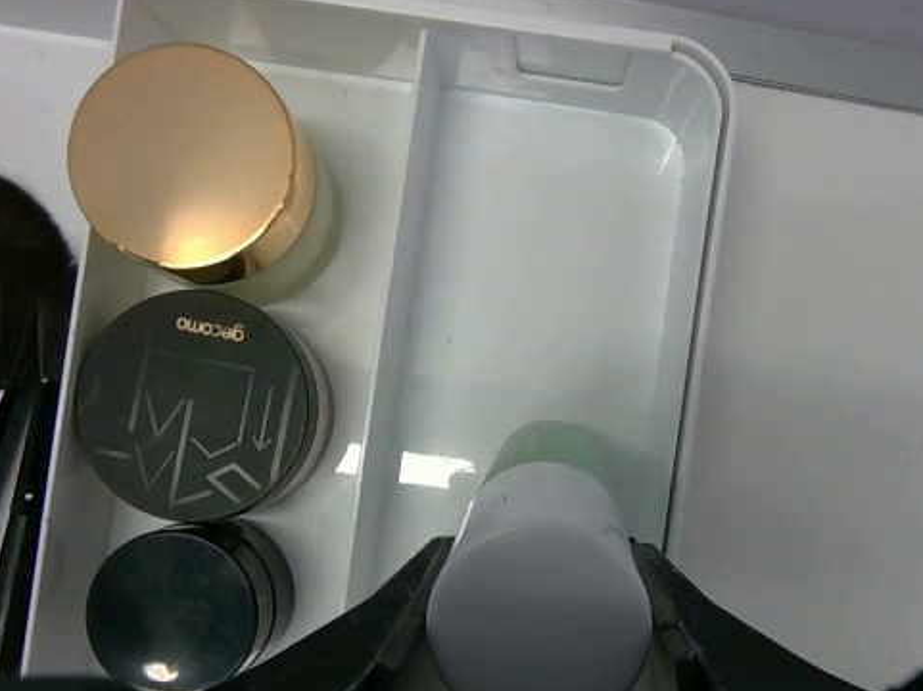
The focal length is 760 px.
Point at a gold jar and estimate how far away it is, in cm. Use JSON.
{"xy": [183, 160], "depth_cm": 18.2}
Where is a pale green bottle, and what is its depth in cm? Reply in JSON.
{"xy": [538, 601], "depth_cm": 10.0}
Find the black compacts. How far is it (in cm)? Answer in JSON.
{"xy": [202, 404], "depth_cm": 20.0}
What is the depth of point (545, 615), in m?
0.100
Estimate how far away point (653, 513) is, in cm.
22.5
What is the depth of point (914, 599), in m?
0.236
